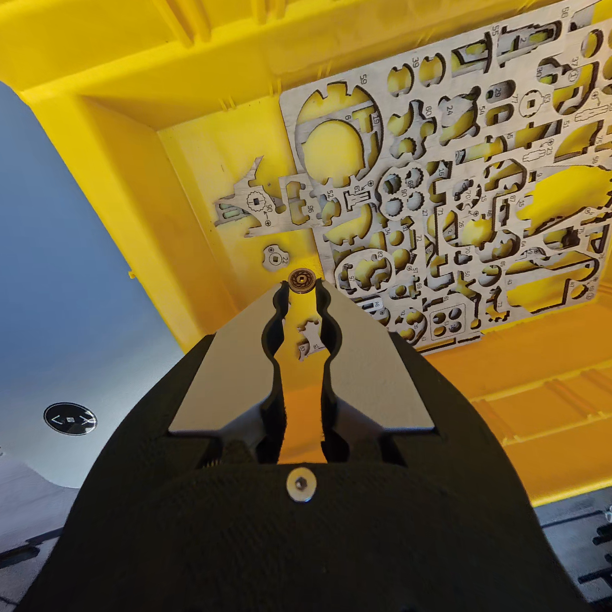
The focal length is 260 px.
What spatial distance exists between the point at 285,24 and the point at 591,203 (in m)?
0.204

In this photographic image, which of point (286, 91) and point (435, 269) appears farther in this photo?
point (435, 269)

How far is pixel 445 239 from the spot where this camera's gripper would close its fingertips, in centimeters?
9.4

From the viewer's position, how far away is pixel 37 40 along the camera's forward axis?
0.061m

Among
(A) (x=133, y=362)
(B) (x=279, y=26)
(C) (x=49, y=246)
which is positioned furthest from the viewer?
(A) (x=133, y=362)

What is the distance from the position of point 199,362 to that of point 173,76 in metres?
0.097

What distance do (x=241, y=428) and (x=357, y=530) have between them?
1.34 inches

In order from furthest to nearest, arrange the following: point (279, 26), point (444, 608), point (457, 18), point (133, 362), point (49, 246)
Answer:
point (133, 362)
point (49, 246)
point (457, 18)
point (279, 26)
point (444, 608)

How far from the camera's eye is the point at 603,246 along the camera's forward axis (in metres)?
0.165

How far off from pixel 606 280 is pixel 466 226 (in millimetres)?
127

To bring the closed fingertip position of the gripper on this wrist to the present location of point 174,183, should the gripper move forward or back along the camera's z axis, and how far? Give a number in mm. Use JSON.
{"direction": "back", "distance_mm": 26}

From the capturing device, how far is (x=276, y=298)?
0.117 m

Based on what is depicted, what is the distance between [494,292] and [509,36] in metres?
0.135

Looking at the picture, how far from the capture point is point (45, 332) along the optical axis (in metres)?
0.164

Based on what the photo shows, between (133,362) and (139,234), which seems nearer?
(139,234)

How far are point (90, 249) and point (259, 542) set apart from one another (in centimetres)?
16.9

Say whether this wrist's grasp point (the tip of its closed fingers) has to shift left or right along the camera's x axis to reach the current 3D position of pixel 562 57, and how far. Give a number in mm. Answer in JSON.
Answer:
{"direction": "right", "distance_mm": 125}

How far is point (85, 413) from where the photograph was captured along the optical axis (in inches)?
7.65

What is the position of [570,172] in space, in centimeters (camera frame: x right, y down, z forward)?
(15.6, -7.9, 15.1)

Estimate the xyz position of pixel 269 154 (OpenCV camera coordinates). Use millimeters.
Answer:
(-19, -78, 132)

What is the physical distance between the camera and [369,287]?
162 mm

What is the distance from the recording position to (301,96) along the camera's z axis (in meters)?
0.117

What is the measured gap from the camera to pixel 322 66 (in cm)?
11.1

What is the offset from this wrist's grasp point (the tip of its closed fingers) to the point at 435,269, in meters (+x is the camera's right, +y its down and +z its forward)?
(0.087, -0.011, 0.016)

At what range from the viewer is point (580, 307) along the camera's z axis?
19.7 cm

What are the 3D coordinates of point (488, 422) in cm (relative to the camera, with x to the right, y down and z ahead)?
(10.6, 6.8, 14.9)

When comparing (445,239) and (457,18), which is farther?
(445,239)
